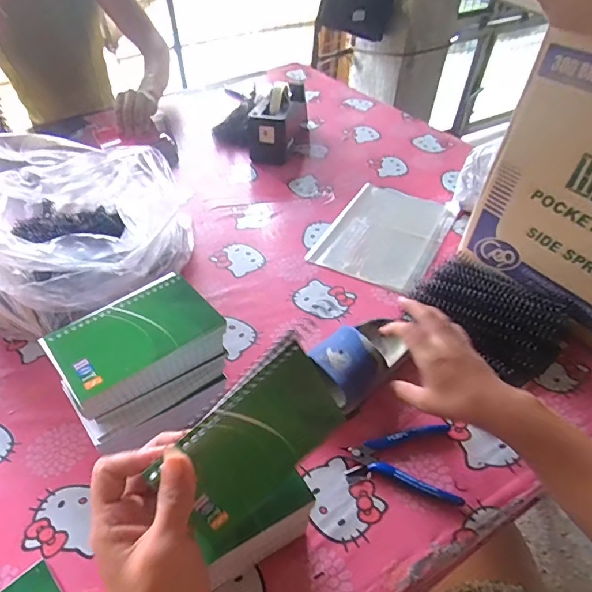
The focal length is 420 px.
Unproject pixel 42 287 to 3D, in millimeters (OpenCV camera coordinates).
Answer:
(-300, -7, 477)

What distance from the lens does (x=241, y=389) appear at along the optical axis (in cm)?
26.2

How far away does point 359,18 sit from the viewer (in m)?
2.01

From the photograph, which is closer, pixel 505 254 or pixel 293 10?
pixel 505 254

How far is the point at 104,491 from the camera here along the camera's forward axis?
0.757 ft

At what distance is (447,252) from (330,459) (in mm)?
406

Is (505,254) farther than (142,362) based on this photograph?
Yes

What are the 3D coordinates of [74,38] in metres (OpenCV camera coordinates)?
(-0.587, -0.662, 1.151)

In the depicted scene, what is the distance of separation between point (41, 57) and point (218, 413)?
1265 millimetres

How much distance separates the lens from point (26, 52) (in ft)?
3.61

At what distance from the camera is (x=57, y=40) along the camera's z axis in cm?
113.1

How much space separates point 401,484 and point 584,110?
1.428ft

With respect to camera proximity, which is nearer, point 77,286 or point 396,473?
point 396,473

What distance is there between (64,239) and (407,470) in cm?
45.6

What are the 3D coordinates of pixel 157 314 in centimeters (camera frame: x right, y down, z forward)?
(-12.2, 1.8, 35.6)

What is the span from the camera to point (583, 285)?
21.33 inches

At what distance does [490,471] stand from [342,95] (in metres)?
1.06

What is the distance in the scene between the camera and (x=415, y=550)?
37.7 centimetres

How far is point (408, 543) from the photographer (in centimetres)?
38.2

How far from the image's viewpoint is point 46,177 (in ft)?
1.99

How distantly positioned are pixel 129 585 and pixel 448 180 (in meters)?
0.86

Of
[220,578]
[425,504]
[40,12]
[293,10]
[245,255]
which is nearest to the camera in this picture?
[220,578]

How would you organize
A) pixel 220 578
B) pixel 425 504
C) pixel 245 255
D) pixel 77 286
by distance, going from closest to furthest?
pixel 220 578
pixel 425 504
pixel 77 286
pixel 245 255
